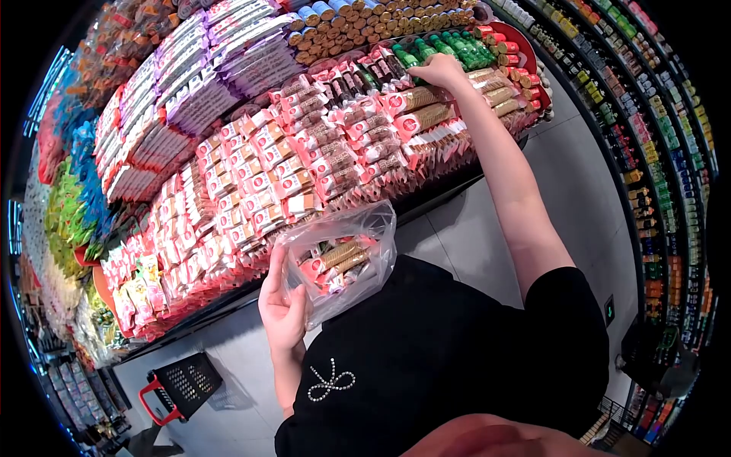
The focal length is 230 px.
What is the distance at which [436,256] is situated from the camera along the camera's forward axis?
4.533ft

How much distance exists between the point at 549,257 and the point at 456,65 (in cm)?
31.9

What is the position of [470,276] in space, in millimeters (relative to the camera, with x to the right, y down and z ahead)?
(651, 264, 1352)

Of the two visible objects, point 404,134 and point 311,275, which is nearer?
point 404,134

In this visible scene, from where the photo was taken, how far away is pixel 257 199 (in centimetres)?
34.6

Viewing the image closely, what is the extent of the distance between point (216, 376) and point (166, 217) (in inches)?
71.37

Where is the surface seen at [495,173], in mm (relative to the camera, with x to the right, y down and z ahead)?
(190, -90, 302)

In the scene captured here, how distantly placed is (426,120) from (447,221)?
3.637 feet

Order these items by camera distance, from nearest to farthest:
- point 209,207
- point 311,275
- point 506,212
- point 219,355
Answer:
1. point 506,212
2. point 209,207
3. point 311,275
4. point 219,355

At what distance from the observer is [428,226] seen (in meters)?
1.393

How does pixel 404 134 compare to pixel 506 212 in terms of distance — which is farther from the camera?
pixel 404 134

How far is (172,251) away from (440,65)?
1.962ft

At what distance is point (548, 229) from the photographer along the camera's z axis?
0.227 metres

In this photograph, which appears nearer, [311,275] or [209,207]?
[209,207]

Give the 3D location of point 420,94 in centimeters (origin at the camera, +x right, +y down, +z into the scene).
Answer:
(9.4, -24.6, 34.9)

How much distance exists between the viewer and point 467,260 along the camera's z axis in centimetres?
136.3

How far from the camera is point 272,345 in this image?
264 millimetres

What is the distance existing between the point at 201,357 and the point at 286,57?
206.6 cm

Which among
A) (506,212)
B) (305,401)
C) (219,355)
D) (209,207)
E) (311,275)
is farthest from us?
(219,355)

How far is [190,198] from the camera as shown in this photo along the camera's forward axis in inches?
14.02

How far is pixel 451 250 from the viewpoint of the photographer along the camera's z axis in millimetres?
1385

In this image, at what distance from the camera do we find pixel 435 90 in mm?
352

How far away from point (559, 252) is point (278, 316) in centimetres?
34.1
